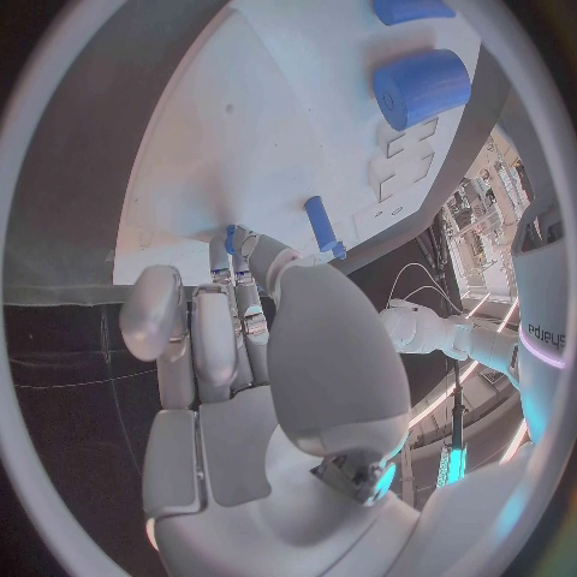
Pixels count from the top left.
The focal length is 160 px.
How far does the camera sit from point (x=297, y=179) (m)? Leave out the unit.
0.125
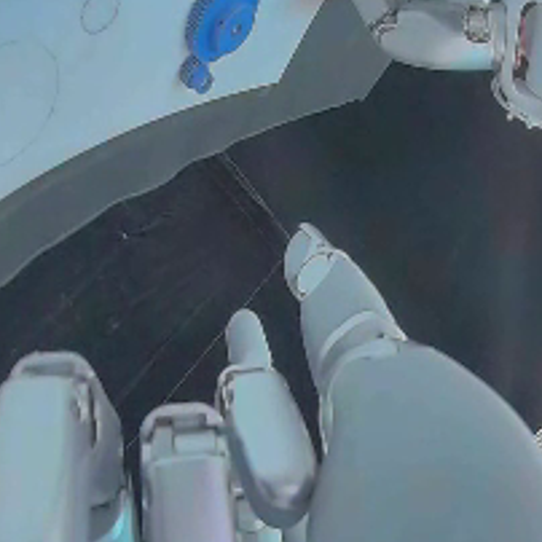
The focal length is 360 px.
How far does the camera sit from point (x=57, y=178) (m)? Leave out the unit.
0.245
